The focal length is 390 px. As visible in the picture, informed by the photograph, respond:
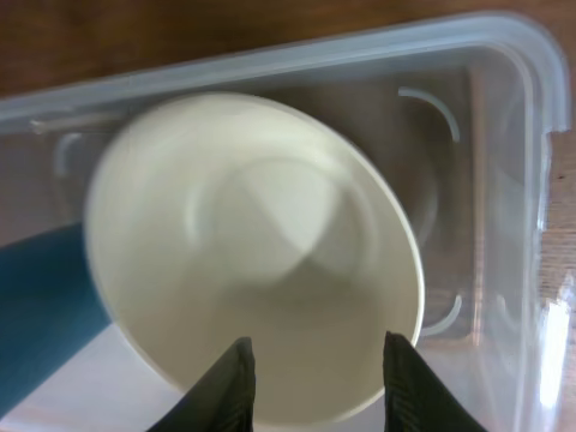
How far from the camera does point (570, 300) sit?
0.200m

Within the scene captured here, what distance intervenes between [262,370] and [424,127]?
157 millimetres

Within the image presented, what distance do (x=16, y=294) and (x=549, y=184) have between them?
0.274 meters

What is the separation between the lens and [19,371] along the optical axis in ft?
0.643

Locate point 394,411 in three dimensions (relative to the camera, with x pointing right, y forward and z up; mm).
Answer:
(23, 81, -41)

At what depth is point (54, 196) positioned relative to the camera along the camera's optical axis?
0.304 m

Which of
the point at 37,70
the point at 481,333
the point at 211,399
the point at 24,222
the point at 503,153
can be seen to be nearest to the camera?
the point at 211,399

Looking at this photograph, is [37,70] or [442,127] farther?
[37,70]

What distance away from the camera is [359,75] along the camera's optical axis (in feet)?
0.649

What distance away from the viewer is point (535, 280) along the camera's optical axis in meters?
0.203

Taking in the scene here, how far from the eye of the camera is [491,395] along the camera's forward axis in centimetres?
23.7

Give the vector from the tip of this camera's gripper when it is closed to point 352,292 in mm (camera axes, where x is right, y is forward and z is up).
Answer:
(34, 141, -12)

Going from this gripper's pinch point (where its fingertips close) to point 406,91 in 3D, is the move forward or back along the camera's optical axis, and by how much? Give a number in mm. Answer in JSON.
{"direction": "forward", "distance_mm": 98}

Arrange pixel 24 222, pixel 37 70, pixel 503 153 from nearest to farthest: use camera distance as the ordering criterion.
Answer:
pixel 503 153, pixel 37 70, pixel 24 222

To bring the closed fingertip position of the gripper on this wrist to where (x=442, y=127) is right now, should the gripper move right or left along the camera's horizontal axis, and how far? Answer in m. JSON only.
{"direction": "right", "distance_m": 0.073}

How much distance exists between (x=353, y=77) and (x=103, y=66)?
0.159 meters

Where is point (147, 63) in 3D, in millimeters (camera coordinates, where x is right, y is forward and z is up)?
(-84, 238, 92)

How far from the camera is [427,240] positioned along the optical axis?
0.216 m

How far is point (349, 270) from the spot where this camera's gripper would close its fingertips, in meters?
0.146

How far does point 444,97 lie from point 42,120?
26.7 centimetres

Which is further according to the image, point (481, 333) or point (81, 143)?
point (81, 143)

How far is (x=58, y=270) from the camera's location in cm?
22.5

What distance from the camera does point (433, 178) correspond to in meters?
0.203

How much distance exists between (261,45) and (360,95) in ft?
0.199

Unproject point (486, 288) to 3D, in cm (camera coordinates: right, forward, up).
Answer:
(11.2, 21.4, -4.1)

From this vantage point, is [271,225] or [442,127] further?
[271,225]

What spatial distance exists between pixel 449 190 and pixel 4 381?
238 millimetres
